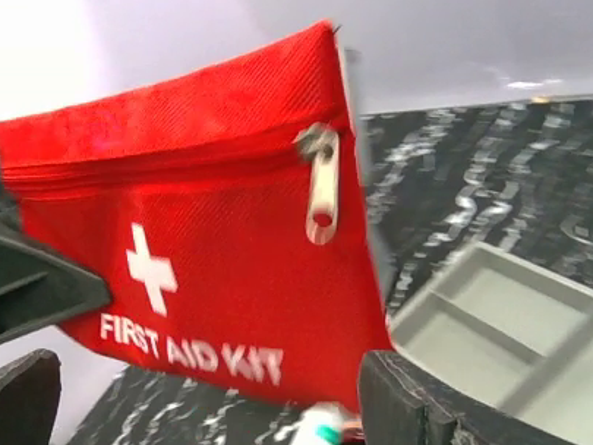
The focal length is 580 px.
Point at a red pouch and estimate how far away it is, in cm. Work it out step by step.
Location: (204, 188)
Edge pixels: (161, 83), (257, 395)
Apparent size = sqrt((257 - 161)**2 + (395 - 83)**2) = 326 px
Physical size ~ 11.6 cm
Distance = focal length * physical size / apparent size = 580 * 11.6 / 326 = 20.6 cm
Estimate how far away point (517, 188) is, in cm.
64.1
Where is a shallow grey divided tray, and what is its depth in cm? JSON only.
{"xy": [536, 344], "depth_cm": 50.8}
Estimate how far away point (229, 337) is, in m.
0.21
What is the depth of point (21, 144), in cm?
24.5
